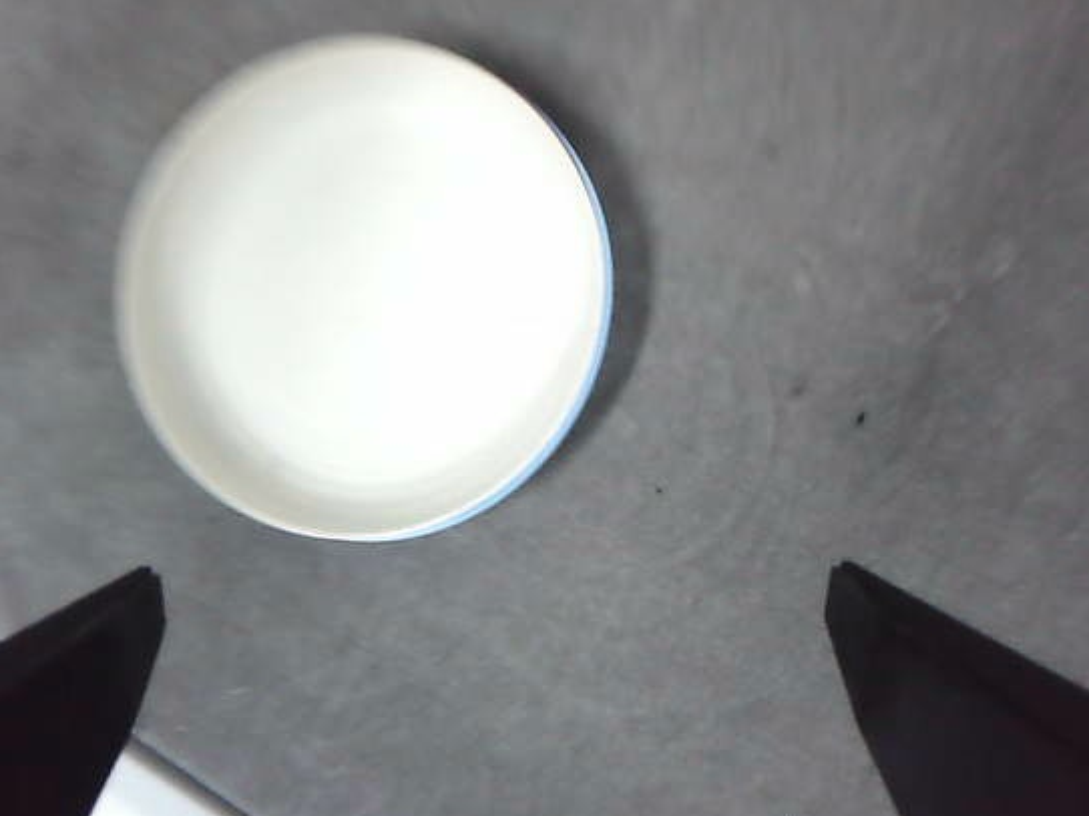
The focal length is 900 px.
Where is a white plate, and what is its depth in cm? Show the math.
Location: (362, 286)
Endpoints: (363, 37), (363, 541)
Size in pixels = 541 - 37 = 504 px
Real size ~ 20.9 cm
Depth = focal length * real size / size in pixels = 900 * 20.9 / 504 = 37.3 cm
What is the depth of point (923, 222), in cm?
33.8
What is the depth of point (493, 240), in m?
0.371
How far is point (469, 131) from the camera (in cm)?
37.3
